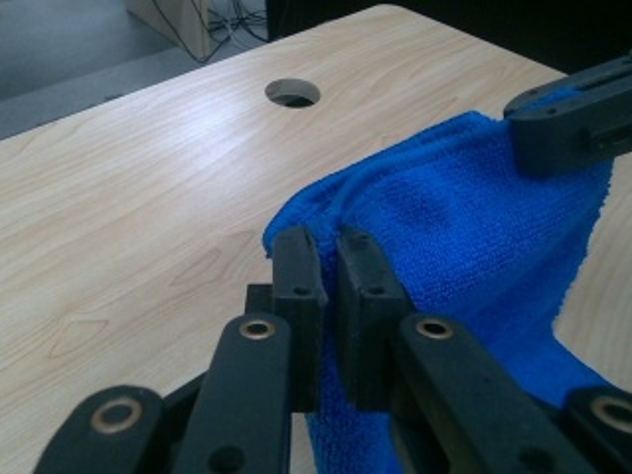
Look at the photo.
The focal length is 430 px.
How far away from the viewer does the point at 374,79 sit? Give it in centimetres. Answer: Around 41.0 cm
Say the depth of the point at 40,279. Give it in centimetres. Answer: Around 22.3 cm
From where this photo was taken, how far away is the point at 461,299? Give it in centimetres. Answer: Around 11.9 cm
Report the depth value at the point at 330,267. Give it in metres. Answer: Around 0.101 m
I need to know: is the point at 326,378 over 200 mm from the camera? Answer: No
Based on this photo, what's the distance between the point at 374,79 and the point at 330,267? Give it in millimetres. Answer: Around 350 mm
